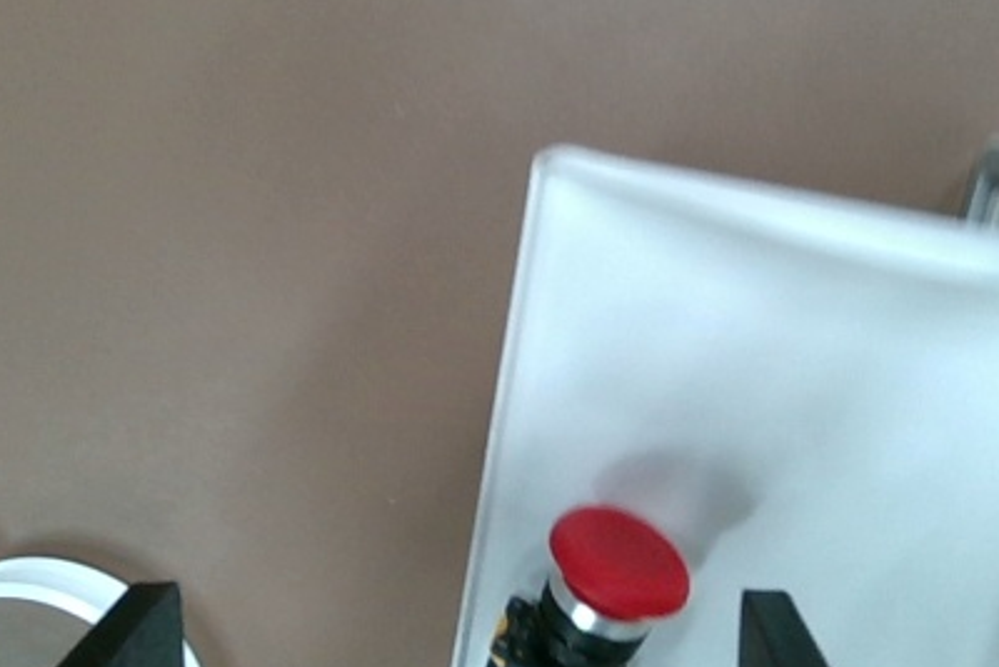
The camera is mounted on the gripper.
In this image, is the red-capped button near (623, 570) narrower than 0.02 m?
no

If I'm looking through this camera, how far away is the red-capped button near (623, 570)? (in meters) No need to be exact. Leave out the unit.
0.23

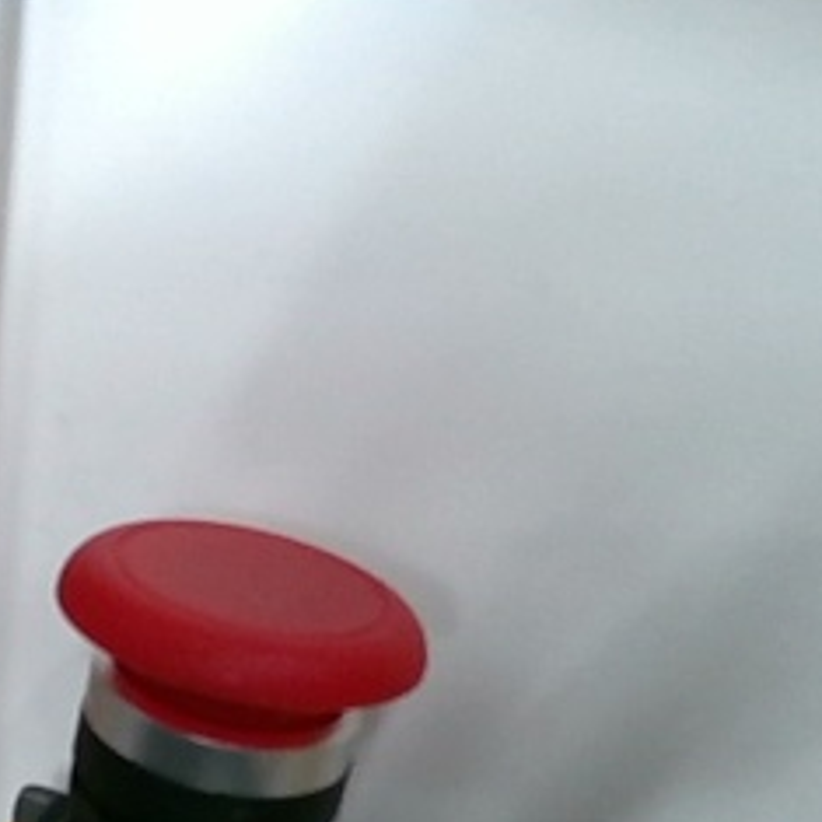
If I'm looking through this camera, how far away is the red-capped button near (243, 638)? (in meters) No need to be exact. Leave out the unit.
0.15

